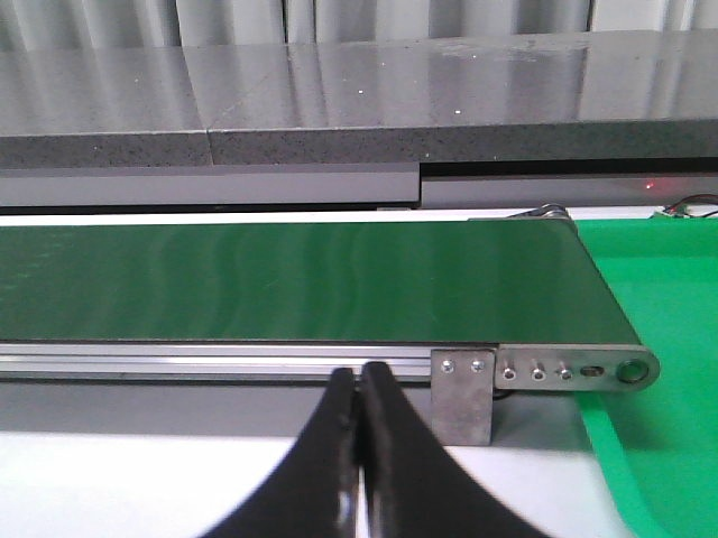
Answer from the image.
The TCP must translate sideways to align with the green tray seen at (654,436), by 165 mm to the right.
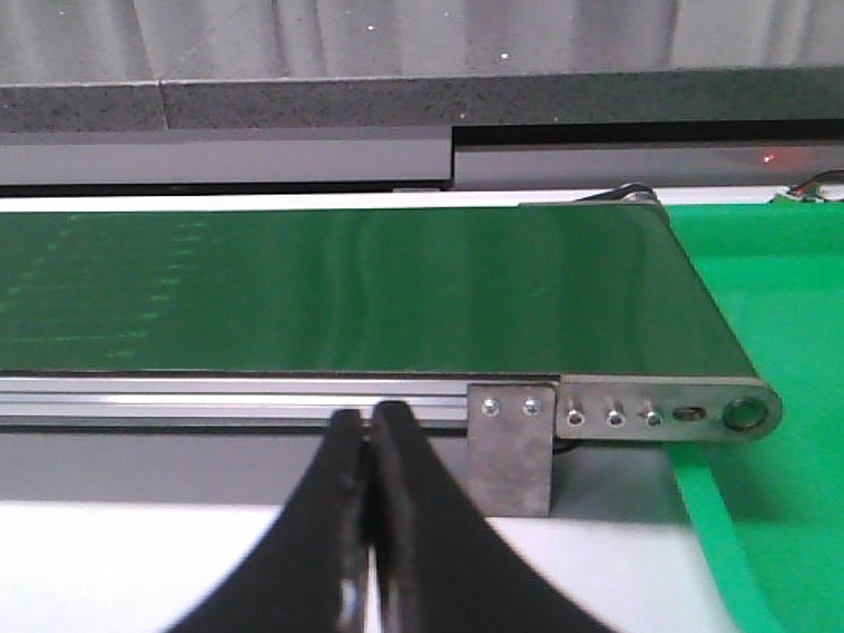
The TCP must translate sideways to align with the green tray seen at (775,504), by 165 mm to the right.
